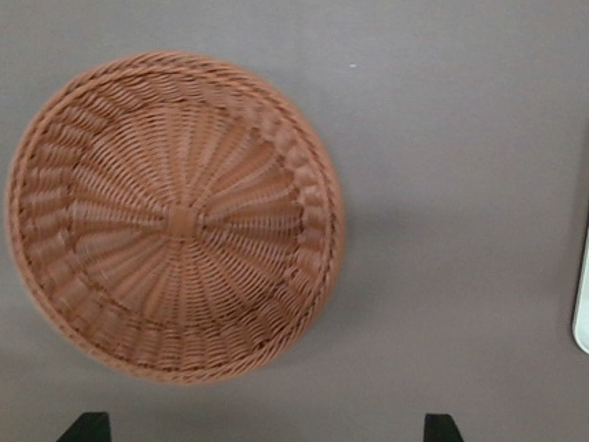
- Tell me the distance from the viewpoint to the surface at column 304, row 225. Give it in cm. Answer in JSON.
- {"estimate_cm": 50.0}
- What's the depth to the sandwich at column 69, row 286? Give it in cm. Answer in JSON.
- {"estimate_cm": null}
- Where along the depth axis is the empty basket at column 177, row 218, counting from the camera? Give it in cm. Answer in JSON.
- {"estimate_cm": 50.2}
